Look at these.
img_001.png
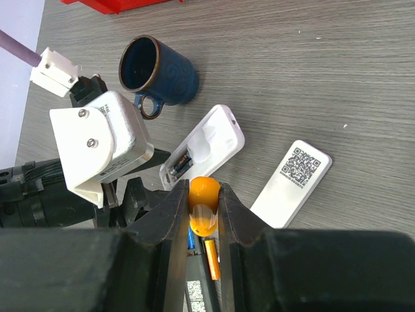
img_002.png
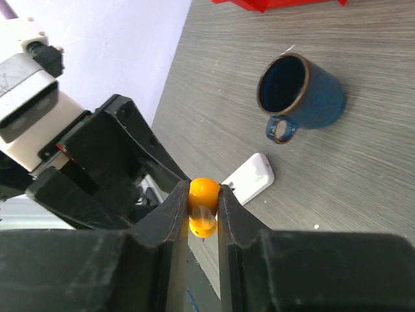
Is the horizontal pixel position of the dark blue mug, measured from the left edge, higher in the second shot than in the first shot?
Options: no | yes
yes
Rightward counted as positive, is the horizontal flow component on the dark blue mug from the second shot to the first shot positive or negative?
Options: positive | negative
negative
